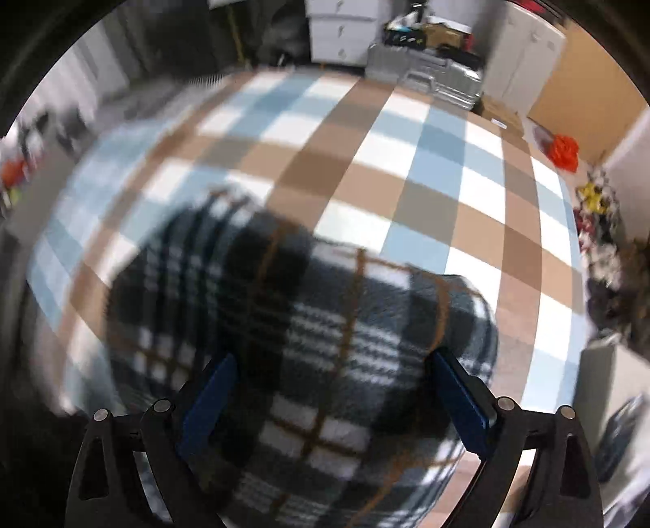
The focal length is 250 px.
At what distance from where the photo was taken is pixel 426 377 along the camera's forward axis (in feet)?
0.398

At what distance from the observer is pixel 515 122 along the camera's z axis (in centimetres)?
73.0

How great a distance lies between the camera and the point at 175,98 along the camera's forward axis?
1088mm
